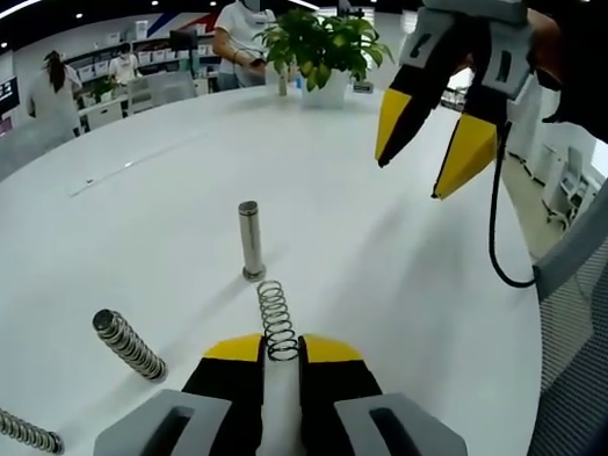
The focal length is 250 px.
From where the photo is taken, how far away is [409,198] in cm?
27.0

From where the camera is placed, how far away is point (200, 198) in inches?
9.70

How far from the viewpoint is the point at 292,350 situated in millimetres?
127

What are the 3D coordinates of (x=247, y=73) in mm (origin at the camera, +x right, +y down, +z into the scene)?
(-303, -867, 1158)

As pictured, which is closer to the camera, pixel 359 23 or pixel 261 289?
pixel 261 289

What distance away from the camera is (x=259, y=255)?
15.6 centimetres

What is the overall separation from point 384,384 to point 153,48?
18.922 feet

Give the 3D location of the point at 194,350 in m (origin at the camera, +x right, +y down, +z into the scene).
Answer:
(-0.062, 0.072, 0.120)

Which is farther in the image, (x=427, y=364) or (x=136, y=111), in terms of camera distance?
(x=136, y=111)

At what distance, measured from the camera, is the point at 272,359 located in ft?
0.401

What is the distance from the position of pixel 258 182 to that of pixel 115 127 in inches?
27.79

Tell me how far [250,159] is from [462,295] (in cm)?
30.5

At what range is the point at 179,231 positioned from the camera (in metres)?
0.202

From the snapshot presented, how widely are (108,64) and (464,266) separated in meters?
5.527

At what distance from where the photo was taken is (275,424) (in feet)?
0.303

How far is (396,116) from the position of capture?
0.127 metres

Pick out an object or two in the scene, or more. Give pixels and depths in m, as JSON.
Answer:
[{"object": "bare pin", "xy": [252, 238], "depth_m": 0.144}, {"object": "spring", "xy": [277, 323], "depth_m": 0.137}]

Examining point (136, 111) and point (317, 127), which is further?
point (136, 111)
